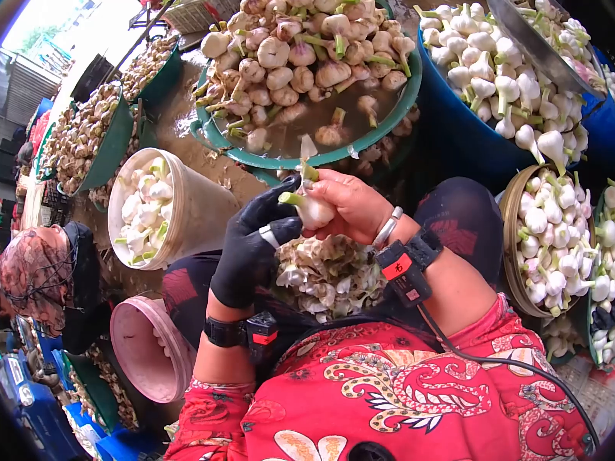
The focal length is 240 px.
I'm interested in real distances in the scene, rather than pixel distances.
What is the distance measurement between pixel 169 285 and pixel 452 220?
43.0cm

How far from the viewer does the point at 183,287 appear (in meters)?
0.34

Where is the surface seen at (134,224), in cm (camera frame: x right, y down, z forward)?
(-42.8, -1.0, 47.0)

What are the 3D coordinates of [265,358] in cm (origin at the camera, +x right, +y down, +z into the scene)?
(-5.5, 16.4, 26.7)

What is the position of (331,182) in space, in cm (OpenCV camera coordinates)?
(2.7, -5.4, 26.2)

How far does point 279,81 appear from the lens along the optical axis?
1.172 ft

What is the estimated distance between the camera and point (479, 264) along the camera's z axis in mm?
239

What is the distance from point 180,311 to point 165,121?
42.02 inches

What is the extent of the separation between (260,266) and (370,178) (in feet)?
1.28

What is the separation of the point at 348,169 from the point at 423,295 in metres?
0.40

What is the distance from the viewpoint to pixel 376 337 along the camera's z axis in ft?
0.95

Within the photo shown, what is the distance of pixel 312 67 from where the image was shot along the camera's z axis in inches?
14.25

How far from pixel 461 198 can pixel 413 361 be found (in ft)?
0.68

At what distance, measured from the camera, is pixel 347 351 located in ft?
0.84

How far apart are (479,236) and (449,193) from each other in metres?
0.07

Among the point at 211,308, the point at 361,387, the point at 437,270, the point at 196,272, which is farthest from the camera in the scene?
the point at 196,272

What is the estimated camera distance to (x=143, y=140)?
0.78 metres

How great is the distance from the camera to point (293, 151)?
0.43 m

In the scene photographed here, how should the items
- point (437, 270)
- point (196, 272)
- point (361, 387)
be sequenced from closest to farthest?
point (361, 387) → point (437, 270) → point (196, 272)

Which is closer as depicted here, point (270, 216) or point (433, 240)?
point (433, 240)

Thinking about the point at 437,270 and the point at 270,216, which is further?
the point at 270,216

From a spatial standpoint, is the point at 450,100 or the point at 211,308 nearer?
the point at 211,308

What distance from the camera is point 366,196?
0.829 ft
